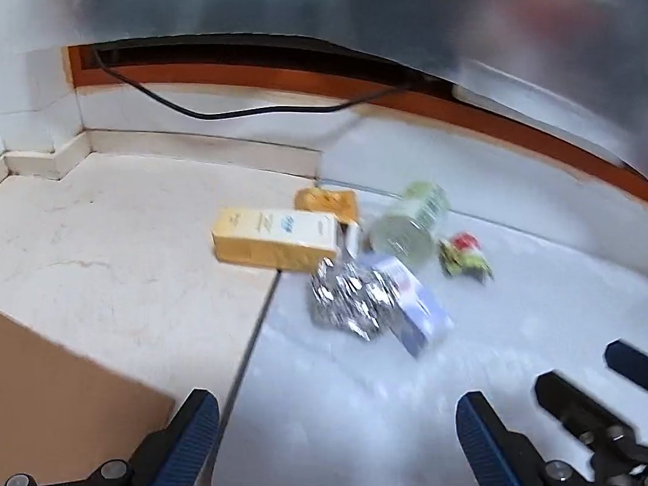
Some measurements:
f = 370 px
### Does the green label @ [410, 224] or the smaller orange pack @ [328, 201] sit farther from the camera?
the smaller orange pack

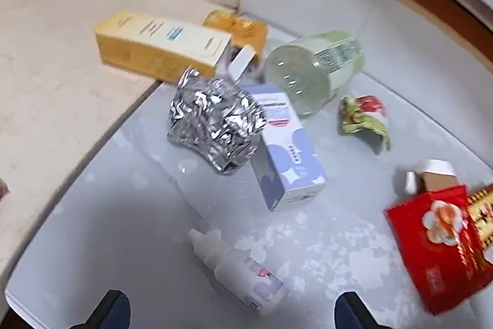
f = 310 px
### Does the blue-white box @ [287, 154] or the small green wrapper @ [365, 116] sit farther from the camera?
the small green wrapper

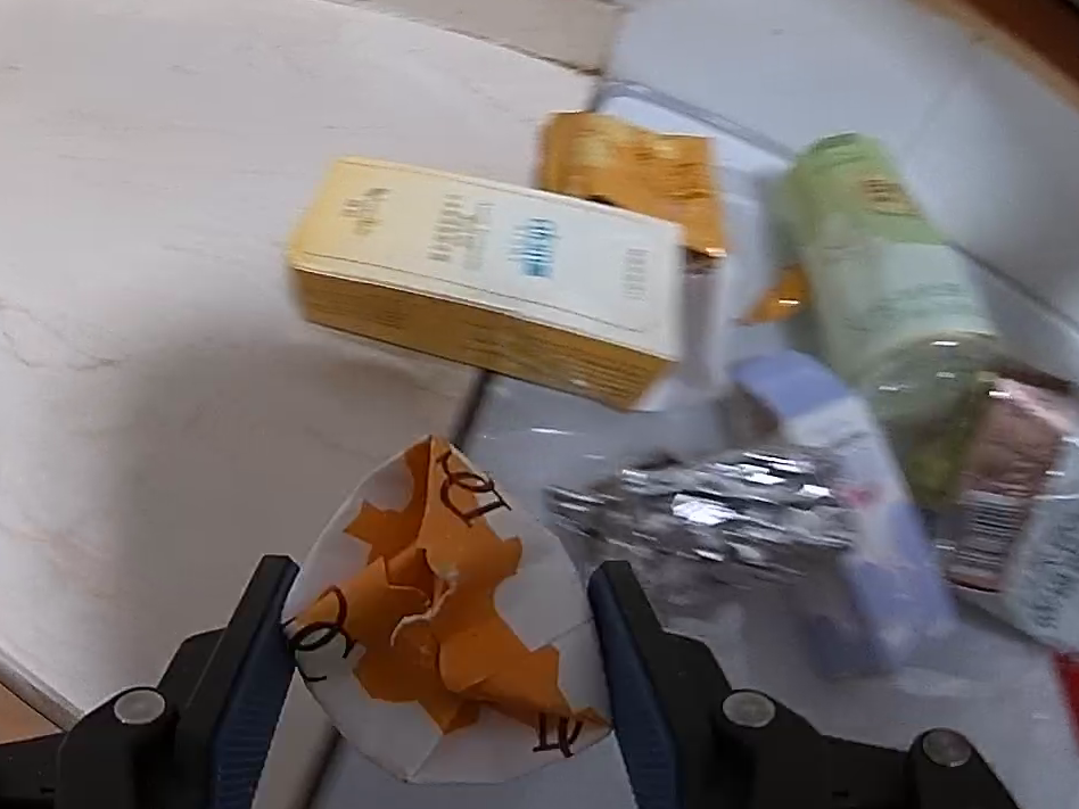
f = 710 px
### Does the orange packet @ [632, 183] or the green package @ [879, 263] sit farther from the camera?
the orange packet

